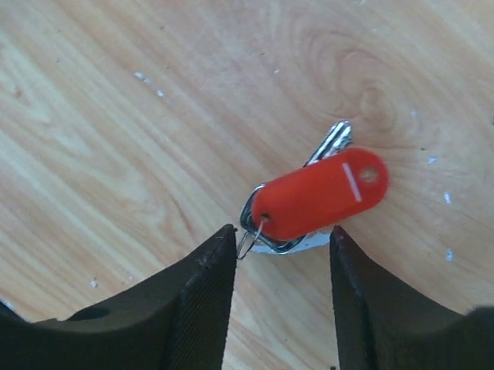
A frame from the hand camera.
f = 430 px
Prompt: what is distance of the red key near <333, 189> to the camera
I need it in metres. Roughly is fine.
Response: ~0.14 metres.

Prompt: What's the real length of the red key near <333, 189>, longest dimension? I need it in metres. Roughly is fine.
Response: ~0.05 metres.

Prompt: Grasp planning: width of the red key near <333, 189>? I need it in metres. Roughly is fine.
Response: ~0.02 metres.

